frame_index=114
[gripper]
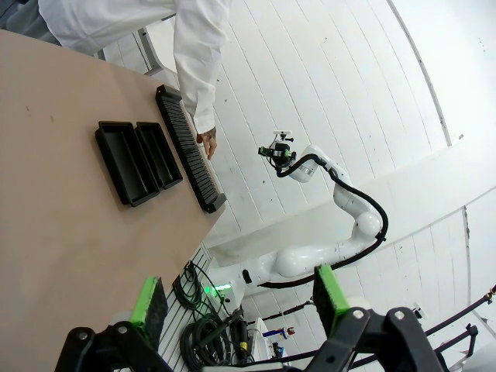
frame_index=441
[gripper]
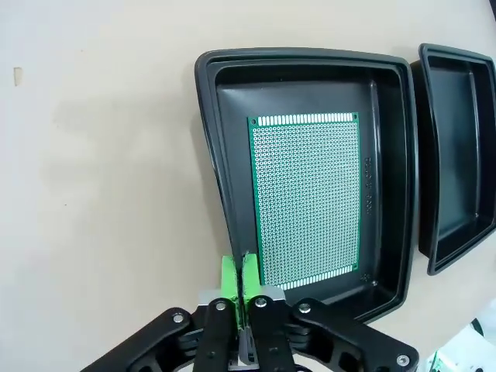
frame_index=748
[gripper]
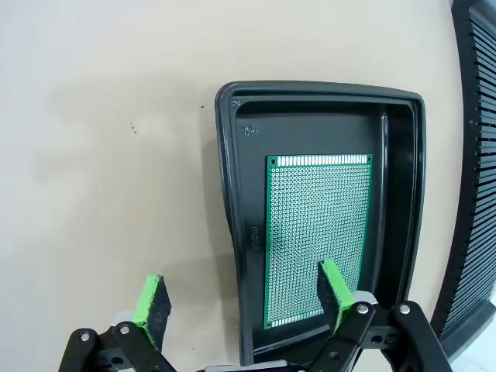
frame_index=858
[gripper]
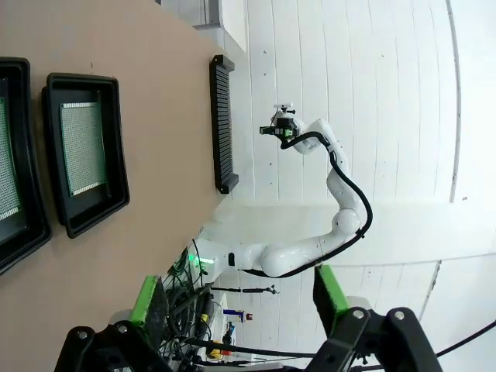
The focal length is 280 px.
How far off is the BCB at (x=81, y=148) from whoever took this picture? 12.9 inches from the camera.
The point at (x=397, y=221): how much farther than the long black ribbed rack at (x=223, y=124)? It's 43.1 inches farther away.
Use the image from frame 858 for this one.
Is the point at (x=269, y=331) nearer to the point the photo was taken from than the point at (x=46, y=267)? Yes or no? No
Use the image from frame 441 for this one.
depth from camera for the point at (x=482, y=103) I'd say 8.2 inches.
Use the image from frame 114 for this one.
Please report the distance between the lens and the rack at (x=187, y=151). I'd estimate 38.3 inches.
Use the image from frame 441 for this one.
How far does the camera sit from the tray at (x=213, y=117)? Roughly 4.9 inches from the viewpoint.
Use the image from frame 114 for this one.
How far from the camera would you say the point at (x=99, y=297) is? Roughly 14.9 inches.
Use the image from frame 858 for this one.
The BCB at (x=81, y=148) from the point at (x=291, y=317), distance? It's about 105.8 inches.
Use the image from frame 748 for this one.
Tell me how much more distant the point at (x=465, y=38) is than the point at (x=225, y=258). Just about 1.4 inches.
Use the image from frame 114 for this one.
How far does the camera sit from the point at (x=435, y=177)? Roughly 76.9 inches from the viewpoint.
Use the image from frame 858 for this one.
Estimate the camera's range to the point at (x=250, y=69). 80.3 inches from the camera.
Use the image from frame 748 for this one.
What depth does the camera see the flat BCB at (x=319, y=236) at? Depth: 7.0 inches.
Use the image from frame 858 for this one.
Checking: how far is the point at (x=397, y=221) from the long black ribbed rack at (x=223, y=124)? Roughly 70.7 inches.
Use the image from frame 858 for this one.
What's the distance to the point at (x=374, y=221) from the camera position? Maybe 83.3 inches.
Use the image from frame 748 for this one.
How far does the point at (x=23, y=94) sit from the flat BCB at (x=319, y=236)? Approximately 7.7 inches.
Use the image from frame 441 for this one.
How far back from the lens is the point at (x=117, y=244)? Roughly 6.1 inches.
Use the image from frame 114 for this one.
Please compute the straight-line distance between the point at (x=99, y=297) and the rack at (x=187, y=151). Looks like 26.3 inches.
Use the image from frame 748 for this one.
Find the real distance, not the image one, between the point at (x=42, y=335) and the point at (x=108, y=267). 3.0 inches or so.
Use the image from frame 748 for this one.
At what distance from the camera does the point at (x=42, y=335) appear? About 5.0 inches.
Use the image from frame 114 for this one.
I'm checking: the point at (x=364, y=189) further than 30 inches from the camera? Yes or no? Yes
